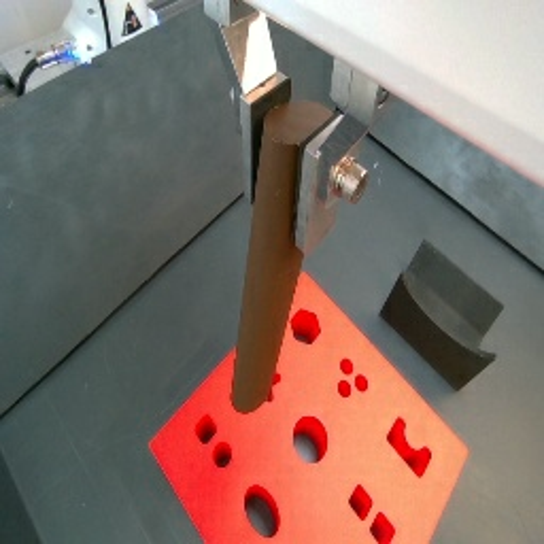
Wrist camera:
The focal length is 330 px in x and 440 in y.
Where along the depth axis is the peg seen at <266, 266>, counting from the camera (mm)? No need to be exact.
157
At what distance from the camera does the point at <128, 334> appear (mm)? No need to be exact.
423
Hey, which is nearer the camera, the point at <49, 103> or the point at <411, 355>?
point at <49, 103>
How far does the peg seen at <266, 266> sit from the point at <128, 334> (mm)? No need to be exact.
324
